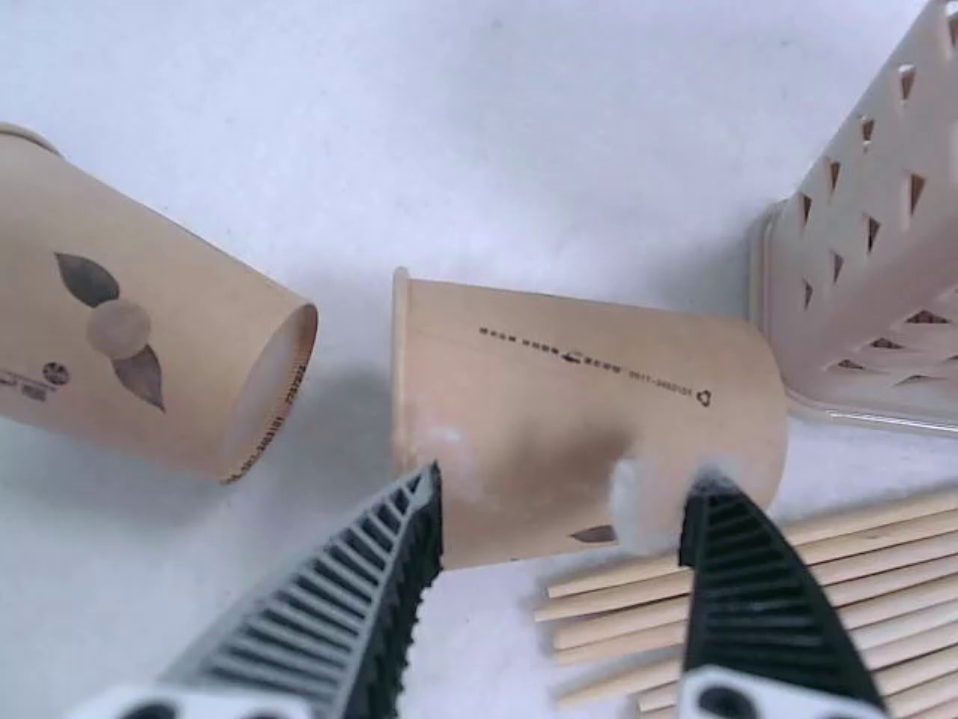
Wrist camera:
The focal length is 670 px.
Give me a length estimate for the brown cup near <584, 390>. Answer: 8.3 centimetres
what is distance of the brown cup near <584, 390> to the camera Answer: 13.6 centimetres
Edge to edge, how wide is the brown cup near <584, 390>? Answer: 5.4 centimetres
